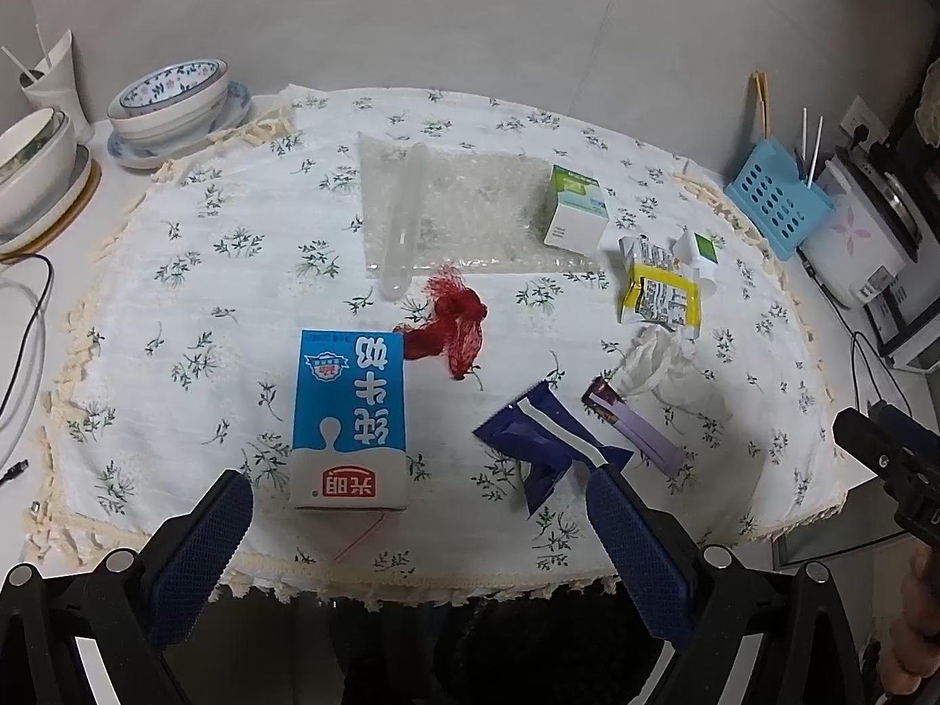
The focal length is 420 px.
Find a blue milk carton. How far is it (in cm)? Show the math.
Position in the image: (350, 421)
Edges: (293, 419), (406, 421)
Span in the image = √((406 - 293)² + (421 - 419)²) = 113 px
True span ≈ 6.5 cm
Distance = focal length · true span / span in the image = 420 · 6.5 / 113 = 24.2 cm
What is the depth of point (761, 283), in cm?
41.0
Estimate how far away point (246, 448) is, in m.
0.254
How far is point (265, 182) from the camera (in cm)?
37.3
